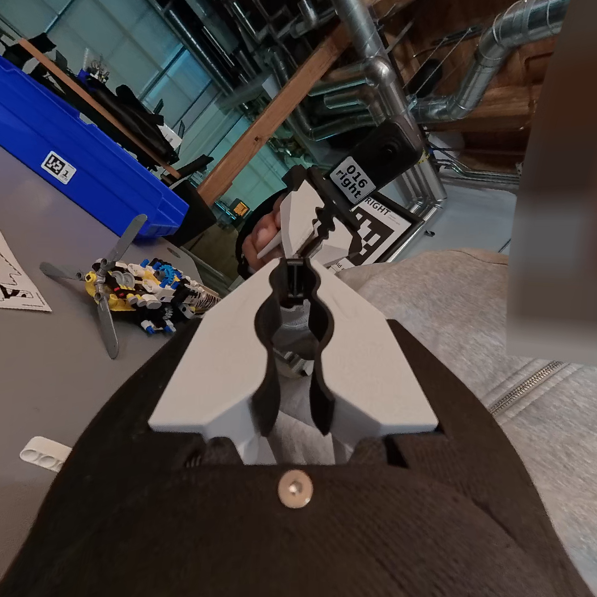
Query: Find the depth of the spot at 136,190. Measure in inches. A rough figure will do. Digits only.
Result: 18
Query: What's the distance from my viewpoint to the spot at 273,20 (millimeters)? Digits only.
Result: 3418
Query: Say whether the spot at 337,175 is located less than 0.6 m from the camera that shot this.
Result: yes
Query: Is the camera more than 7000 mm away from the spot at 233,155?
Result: no
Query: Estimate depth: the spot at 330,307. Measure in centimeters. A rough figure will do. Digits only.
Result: 10
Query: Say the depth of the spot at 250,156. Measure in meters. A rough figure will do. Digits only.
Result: 2.79
